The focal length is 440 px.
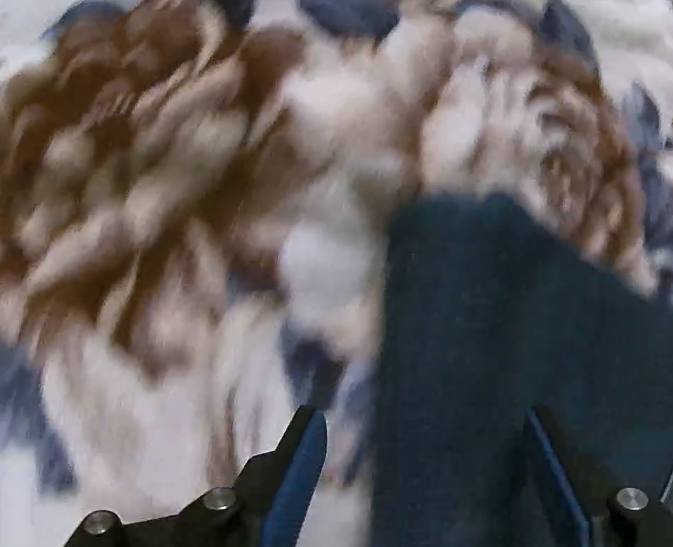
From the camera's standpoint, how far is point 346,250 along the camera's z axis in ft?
0.49

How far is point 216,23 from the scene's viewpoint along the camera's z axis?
153mm

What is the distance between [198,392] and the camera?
0.14 metres

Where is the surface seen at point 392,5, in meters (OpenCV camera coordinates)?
(0.019, -0.121, 0.168)

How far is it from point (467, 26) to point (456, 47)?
1.7 centimetres

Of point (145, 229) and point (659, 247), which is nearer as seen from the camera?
point (145, 229)

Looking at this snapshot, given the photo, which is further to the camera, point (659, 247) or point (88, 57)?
point (659, 247)

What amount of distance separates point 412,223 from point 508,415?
0.08m

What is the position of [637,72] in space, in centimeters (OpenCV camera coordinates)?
(17.3, -12.7, 19.5)

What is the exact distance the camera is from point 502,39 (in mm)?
176

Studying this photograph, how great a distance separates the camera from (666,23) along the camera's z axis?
0.683 feet

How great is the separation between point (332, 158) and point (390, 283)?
0.162ft

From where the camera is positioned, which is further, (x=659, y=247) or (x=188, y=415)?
(x=659, y=247)

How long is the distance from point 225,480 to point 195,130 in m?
0.12

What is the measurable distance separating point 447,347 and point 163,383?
9.7 centimetres

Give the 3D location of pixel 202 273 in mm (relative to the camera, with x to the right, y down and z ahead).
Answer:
(-45, 0, 140)

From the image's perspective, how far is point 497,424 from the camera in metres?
0.13

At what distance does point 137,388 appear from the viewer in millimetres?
132

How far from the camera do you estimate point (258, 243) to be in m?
0.14

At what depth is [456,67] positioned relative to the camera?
0.17 m

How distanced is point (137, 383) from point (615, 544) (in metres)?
0.14
